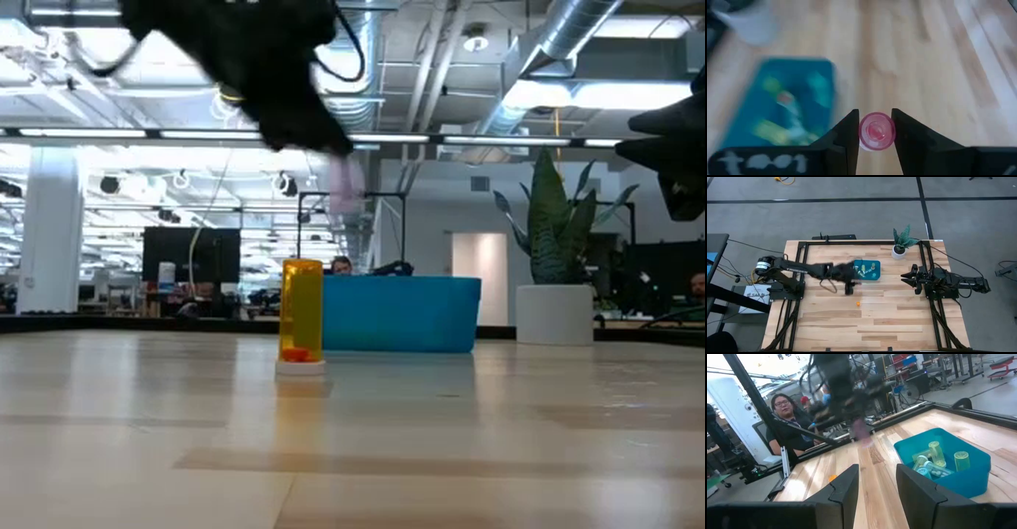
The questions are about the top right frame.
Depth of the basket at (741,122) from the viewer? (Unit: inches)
around 8.4 inches
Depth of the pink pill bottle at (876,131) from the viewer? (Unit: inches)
around 3.6 inches
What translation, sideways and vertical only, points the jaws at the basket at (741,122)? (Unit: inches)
left 7.1 inches, then down 2.4 inches
